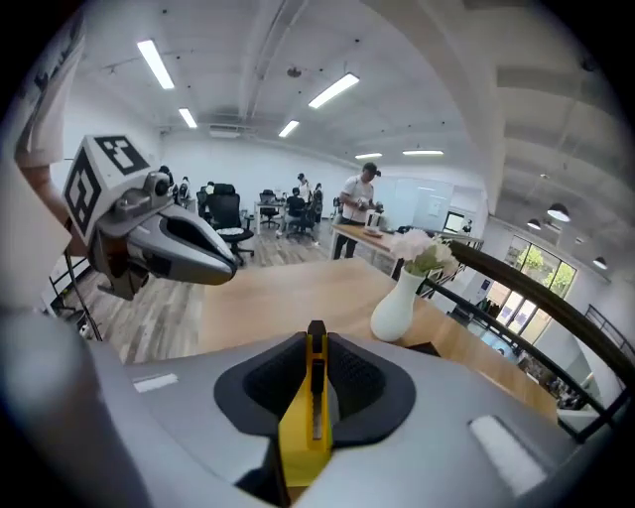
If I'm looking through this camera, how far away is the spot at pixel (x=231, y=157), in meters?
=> 4.132 meters
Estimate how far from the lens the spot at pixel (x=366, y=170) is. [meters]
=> 1.847 meters
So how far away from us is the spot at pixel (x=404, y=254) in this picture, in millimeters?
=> 300 millimeters
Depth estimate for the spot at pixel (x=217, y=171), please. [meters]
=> 4.118 meters
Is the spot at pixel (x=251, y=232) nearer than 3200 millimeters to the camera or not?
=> yes
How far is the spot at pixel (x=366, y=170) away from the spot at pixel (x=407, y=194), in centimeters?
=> 382.0 centimeters
